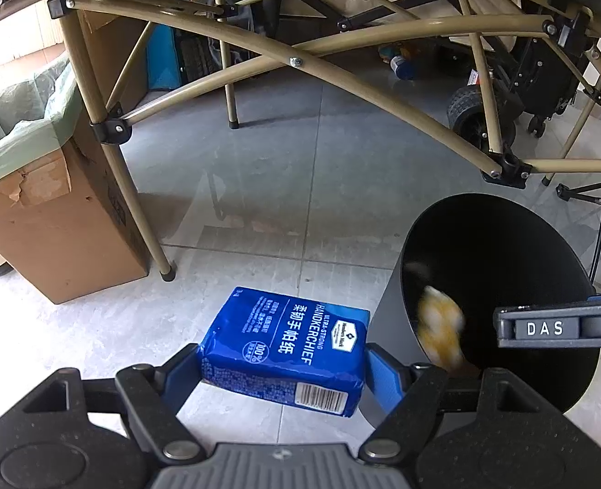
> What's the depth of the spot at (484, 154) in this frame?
I'd say 26.5 centimeters.
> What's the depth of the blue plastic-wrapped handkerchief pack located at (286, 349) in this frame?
I'd say 13.2 centimeters.
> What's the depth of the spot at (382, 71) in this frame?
I'd say 98.8 centimeters.
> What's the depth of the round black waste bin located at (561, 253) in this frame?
I'd say 27.7 centimeters.
